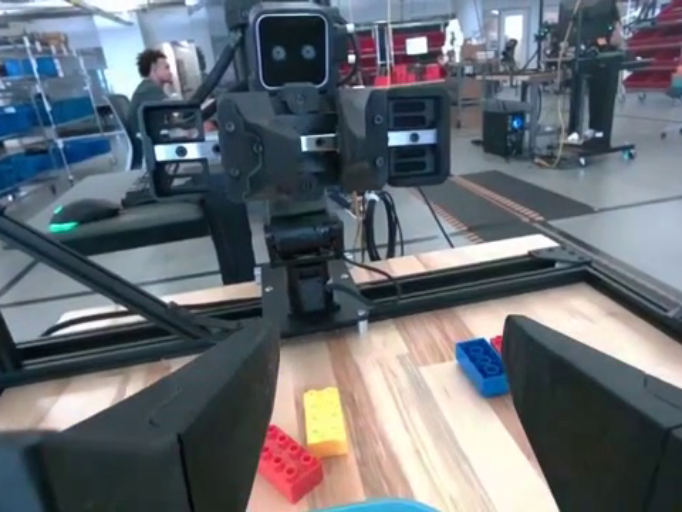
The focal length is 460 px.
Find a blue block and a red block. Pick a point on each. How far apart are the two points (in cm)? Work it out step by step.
Blue block: at (479, 360), depth ≈ 45.0 cm
Red block: at (290, 468), depth ≈ 35.0 cm
Offset across the image ≈ 18.3 cm
Depth offset = 45.0 − 35.0 = 10.0 cm
Total distance = √(offset across the image² + depth offset²) = √(18.3² + 10.0²) = 20.9 cm
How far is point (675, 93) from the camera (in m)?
4.86
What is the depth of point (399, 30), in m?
4.86
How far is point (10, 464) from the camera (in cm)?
3.5
